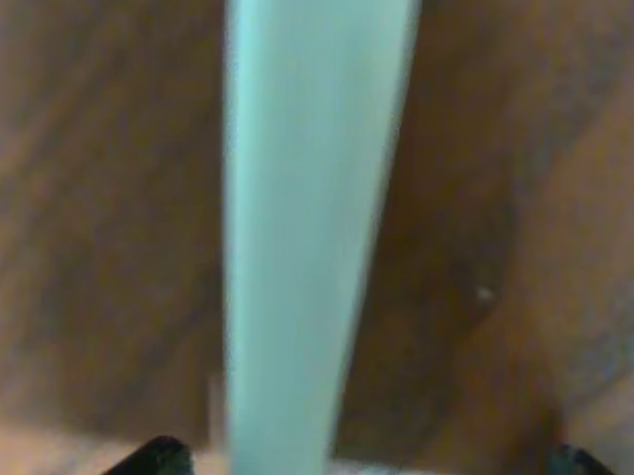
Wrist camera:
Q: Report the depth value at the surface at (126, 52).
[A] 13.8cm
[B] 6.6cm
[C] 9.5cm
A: [C] 9.5cm
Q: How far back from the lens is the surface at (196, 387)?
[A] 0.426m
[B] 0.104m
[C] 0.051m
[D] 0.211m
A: [B] 0.104m
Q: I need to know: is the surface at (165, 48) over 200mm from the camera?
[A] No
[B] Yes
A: [A] No
